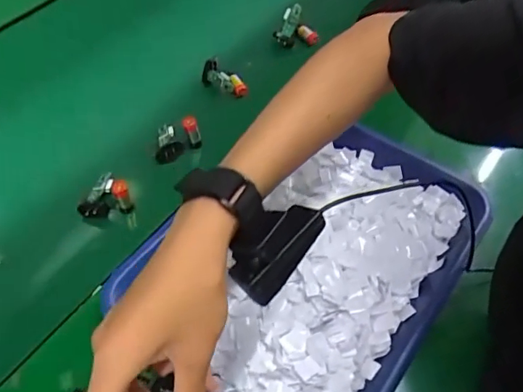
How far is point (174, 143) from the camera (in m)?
0.54
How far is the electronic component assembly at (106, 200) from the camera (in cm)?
50.8
